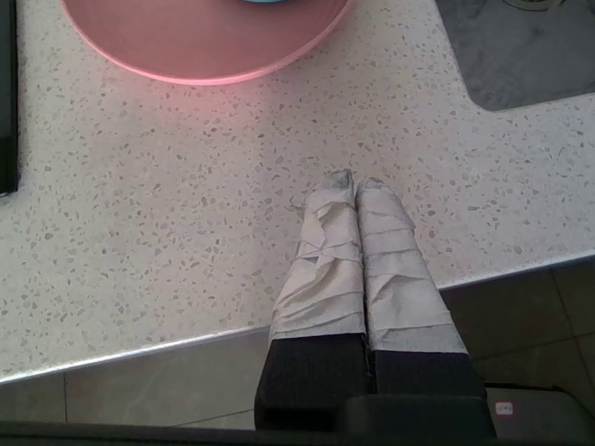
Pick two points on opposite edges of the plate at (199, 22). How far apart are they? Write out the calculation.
Real span ≈ 16.5 cm
Edge pixels: (72, 22), (339, 22)
Apparent span = 339 − 72 = 267 px
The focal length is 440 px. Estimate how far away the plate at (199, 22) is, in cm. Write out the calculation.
Depth = focal length × real span / apparent span = 440 × 16.5 / 267 = 27.2 cm
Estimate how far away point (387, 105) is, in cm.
29.0
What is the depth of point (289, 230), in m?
0.267
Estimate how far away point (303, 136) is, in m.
0.285
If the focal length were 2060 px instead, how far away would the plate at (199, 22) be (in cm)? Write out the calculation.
Depth = focal length × real span / apparent span = 2060 × 16.5 / 267 = 127.3 cm
